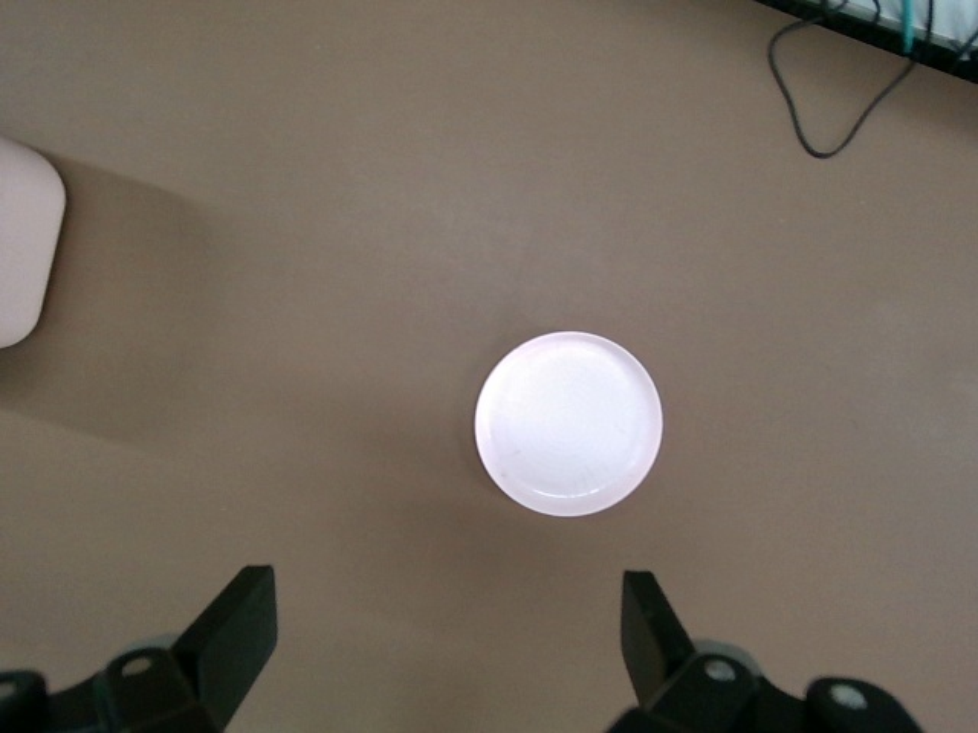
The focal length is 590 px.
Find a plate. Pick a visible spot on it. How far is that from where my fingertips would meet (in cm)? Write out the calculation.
Where the fingertips would meet: at (454, 584), depth: about 16.4 cm
Plate: at (569, 411), depth: about 59.8 cm
Ahead = object depth - fingertip depth = 59.8 - 16.4 = 43.4 cm
Right of the fingertips: about 8.8 cm
Down from the fingertips: about -1.7 cm
Total distance = sqrt(ahead^2 + right^2 + down^2) = sqrt(43.4^2 + 8.8^2 + (-1.7)^2) = 44.3 cm
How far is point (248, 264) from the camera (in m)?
0.589
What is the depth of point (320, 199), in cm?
58.5
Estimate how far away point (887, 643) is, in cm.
62.7
